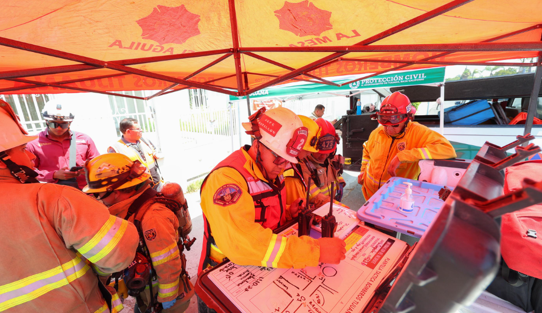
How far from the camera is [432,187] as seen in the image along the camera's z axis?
257 centimetres

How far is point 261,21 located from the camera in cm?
184

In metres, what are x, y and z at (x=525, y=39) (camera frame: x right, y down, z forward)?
(2.70, -1.24, 2.37)

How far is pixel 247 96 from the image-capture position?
4.30m

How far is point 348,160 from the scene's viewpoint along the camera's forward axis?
22.4 ft

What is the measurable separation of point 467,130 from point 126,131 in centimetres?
753

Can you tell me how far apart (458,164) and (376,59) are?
5.05ft

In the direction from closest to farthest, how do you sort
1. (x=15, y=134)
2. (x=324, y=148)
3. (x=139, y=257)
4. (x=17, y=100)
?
(x=15, y=134), (x=139, y=257), (x=324, y=148), (x=17, y=100)

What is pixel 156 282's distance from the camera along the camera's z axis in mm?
1970

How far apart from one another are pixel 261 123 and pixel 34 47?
1.48 meters

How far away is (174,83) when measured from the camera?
133 inches

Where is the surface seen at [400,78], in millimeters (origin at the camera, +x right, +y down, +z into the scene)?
(2603, -1555, 4526)

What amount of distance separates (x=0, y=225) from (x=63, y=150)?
9.67ft

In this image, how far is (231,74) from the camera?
389cm

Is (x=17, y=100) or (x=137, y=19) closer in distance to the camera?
(x=137, y=19)

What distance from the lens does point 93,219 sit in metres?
1.34

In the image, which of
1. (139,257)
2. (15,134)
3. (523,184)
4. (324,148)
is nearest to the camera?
(523,184)

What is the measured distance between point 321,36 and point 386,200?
171 centimetres

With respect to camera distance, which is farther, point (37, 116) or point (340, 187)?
point (37, 116)

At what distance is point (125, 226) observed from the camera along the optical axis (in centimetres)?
146

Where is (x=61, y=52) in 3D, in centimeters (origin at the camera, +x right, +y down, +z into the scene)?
(-140, -70, 156)

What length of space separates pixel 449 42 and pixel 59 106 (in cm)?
516
